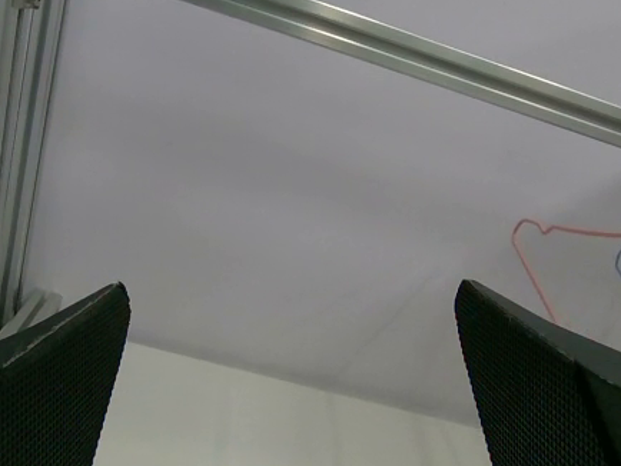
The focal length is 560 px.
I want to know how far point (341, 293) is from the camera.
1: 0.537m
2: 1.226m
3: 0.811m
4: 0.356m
3: 0.811m
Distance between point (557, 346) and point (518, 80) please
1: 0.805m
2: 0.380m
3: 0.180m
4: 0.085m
2: 0.380m
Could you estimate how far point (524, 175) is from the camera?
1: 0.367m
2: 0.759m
2: 0.759m
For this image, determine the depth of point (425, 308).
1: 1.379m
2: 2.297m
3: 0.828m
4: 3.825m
3: 0.828m
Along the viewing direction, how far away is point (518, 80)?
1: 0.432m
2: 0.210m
1: 0.432m
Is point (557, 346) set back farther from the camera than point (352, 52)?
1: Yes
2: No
2: No
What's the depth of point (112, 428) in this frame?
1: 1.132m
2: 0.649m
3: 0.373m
2: 0.649m
